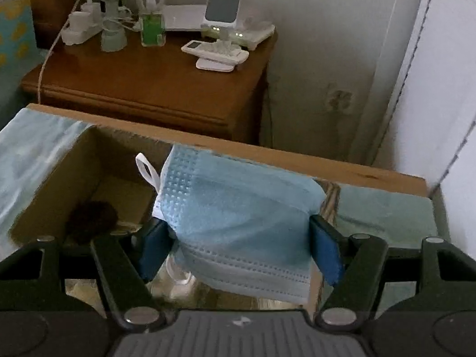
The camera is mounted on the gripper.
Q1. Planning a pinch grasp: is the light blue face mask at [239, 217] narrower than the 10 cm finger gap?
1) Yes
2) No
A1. 1)

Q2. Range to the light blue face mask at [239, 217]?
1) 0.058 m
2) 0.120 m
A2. 2)

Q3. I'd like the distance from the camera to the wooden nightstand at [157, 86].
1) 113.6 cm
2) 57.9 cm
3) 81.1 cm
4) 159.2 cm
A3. 2)

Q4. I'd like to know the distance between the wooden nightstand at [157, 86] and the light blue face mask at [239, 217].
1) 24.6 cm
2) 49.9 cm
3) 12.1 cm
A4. 2)

